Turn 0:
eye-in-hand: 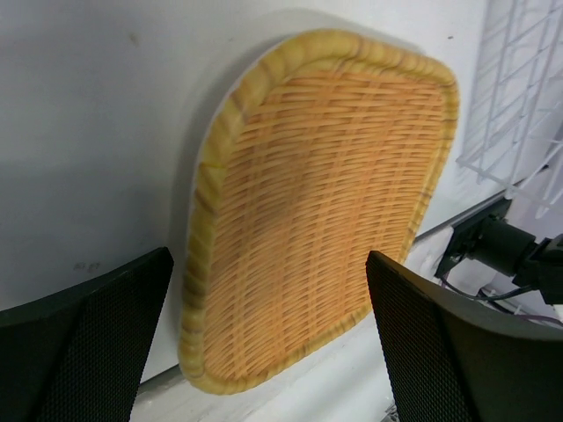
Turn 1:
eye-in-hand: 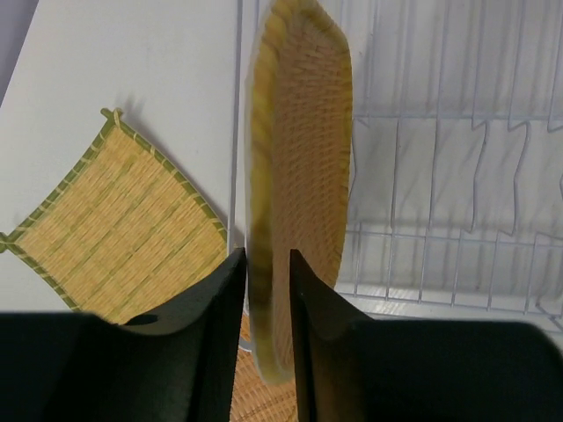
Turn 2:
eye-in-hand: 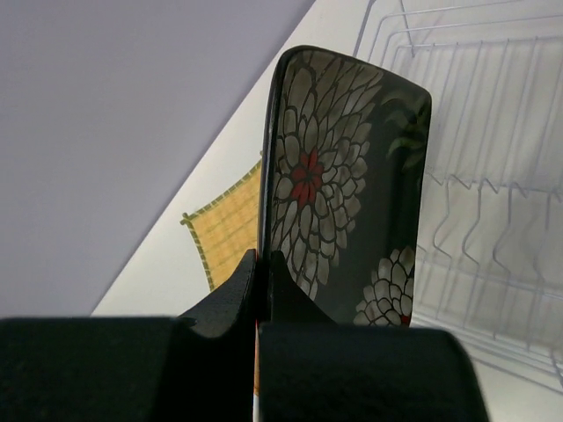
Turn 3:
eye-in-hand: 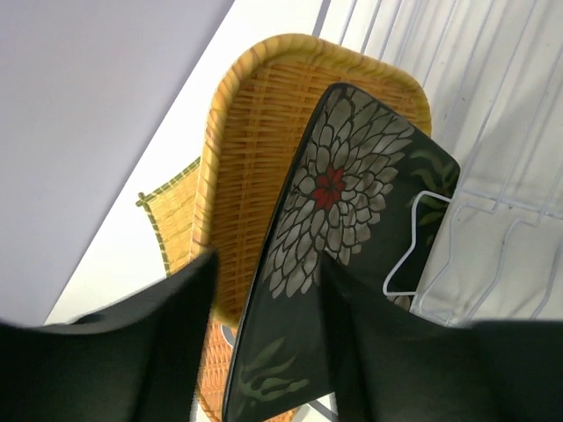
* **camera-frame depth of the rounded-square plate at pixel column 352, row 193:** 217 mm.
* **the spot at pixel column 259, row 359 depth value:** 190 mm.
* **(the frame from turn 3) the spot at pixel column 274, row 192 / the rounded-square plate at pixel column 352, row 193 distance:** 50 mm.
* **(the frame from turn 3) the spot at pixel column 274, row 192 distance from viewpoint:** 227 mm.
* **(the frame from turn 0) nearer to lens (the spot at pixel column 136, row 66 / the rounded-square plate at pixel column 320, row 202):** The spot at pixel column 136, row 66.
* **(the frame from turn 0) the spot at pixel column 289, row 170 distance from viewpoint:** 163 mm.
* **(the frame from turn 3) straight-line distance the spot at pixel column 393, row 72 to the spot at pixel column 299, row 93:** 82 mm.
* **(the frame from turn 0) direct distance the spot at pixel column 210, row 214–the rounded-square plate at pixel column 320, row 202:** 76 mm.
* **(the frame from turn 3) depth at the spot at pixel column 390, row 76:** 248 mm.
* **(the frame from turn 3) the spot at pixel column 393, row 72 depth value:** 248 mm.
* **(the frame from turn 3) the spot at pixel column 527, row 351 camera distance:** 31 mm.
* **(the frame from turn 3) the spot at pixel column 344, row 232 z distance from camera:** 223 mm.
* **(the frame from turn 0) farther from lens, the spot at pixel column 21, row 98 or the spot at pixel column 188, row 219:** The spot at pixel column 188, row 219.
